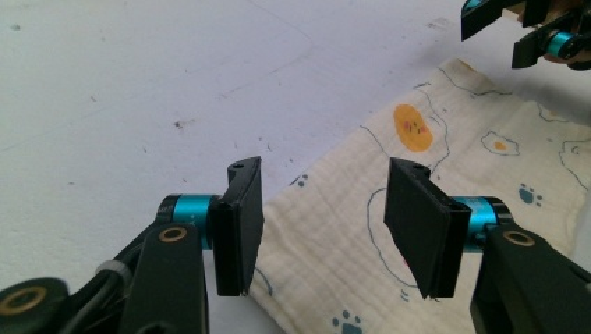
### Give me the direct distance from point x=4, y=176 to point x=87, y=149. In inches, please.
about 1.4 in

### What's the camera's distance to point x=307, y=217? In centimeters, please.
about 16.6 cm

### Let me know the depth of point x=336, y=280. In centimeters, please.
about 14.7 cm

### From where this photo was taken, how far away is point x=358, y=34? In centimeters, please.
about 31.9 cm

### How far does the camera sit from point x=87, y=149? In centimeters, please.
about 16.7 cm

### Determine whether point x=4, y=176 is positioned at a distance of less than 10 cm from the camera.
no

